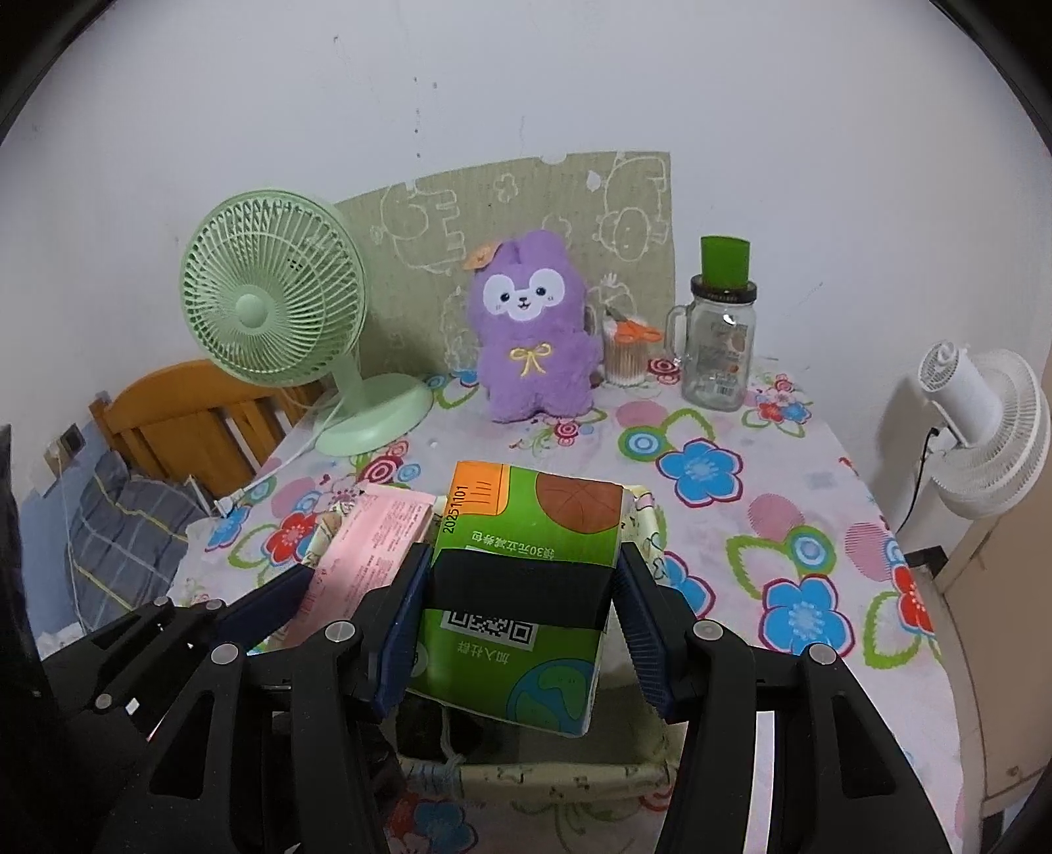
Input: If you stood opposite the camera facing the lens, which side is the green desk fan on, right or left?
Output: Right
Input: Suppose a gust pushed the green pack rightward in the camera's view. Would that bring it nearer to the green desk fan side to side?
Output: No
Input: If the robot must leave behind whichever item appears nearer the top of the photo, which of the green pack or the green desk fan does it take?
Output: The green pack
